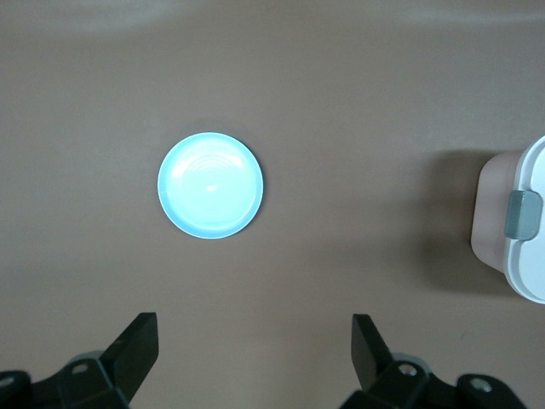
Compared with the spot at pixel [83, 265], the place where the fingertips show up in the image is lower.
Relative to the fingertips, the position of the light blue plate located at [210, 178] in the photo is higher.
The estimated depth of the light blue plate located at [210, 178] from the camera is 58 cm.
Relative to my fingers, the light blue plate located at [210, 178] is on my left.
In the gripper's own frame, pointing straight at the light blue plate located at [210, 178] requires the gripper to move up.
